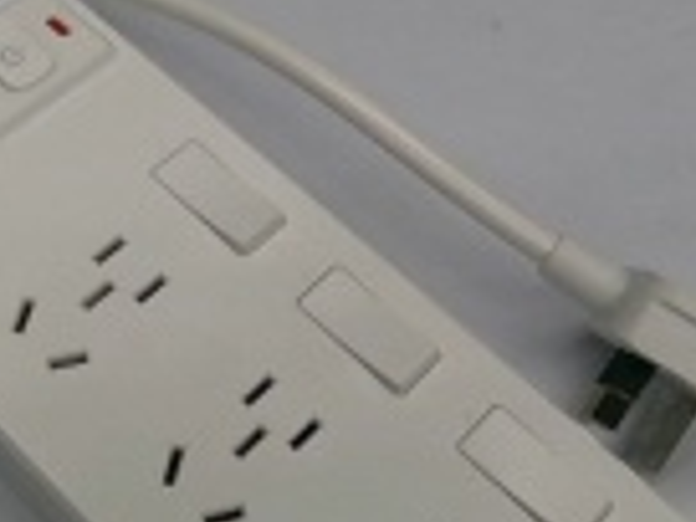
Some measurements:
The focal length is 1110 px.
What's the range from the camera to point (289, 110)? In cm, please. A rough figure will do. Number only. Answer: 29
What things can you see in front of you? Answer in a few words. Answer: A power strip, a cable and a plug
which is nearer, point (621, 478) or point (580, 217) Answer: point (621, 478)
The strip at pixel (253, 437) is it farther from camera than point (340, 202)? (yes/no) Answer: no
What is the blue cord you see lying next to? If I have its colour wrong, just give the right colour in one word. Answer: White
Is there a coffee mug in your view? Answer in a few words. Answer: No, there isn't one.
